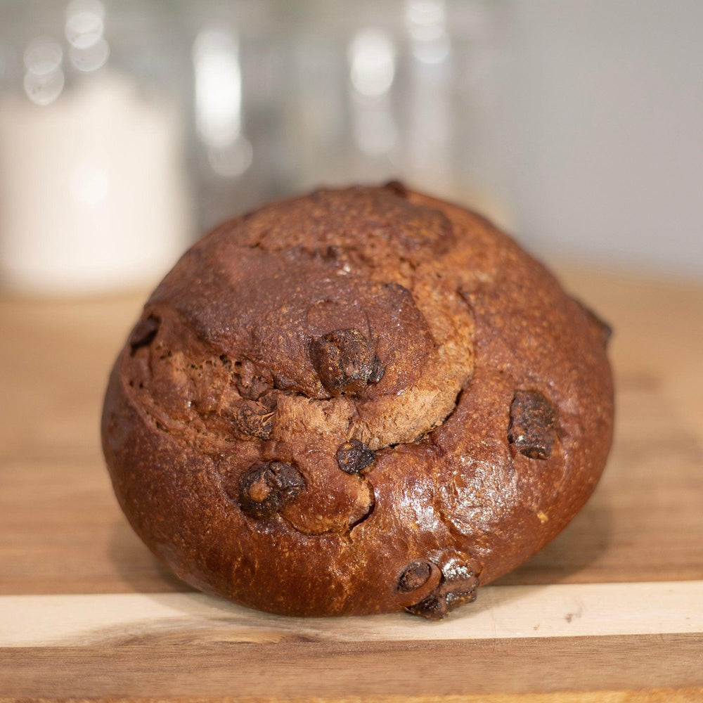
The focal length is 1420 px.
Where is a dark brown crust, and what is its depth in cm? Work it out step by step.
Location: (324, 392)
Endpoints: (102, 438), (609, 378)
Apparent size = sqrt((609 - 102)**2 + (438 - 378)**2) = 511 px
Real size ~ 10.7 cm
Depth = focal length * real size / apparent size = 1420 * 10.7 / 511 = 29.7 cm
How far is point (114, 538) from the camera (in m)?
0.35
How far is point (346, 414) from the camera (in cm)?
29.4
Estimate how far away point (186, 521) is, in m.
0.30
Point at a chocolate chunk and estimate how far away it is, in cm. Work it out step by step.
Location: (448, 592)
Endpoints: (420, 615), (472, 571)
Apparent size = sqrt((472 - 420)**2 + (615 - 571)**2) = 68 px
Real size ~ 1.4 cm
Depth = focal length * real size / apparent size = 1420 * 1.4 / 68 = 29.2 cm
